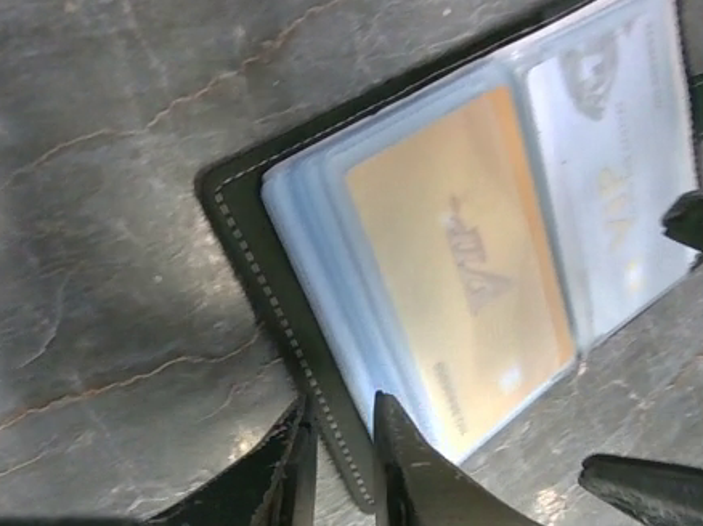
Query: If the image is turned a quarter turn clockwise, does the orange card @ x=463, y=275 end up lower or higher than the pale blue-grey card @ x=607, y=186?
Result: higher
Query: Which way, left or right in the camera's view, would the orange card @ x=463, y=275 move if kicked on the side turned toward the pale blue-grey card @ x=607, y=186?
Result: left
